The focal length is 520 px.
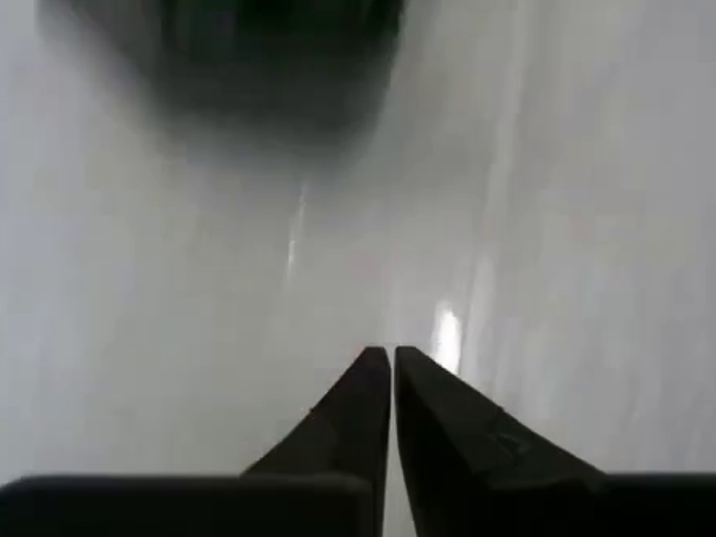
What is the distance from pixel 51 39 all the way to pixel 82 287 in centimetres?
13.9

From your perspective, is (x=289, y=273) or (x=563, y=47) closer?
(x=289, y=273)

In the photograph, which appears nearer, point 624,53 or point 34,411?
point 34,411

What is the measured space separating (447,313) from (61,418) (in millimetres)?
186

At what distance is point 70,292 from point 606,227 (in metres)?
0.264

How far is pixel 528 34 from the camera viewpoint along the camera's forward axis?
0.281 metres

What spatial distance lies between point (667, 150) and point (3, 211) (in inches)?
13.30

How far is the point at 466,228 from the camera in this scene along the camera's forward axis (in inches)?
10.12

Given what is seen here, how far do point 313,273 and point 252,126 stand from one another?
8.3 centimetres

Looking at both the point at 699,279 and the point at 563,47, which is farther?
the point at 563,47

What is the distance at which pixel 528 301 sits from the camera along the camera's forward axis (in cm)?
25.1

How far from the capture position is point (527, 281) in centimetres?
25.3

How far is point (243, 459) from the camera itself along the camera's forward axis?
230 mm

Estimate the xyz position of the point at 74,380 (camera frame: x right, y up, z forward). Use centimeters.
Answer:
(-13.2, -5.2, 23.5)

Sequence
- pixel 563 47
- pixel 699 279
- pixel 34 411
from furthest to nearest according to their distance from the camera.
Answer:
pixel 563 47
pixel 699 279
pixel 34 411

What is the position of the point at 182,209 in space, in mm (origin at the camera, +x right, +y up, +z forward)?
(-87, 29, 254)

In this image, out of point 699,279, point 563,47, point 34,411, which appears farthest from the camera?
point 563,47

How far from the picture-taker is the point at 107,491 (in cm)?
3.4

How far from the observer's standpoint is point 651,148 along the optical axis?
270 millimetres

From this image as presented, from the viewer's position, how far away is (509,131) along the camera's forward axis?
269 mm

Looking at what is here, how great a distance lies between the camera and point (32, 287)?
0.243 meters

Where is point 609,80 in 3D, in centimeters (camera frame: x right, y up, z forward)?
(13.3, 10.0, 27.7)

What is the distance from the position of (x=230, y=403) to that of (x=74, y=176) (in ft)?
0.457
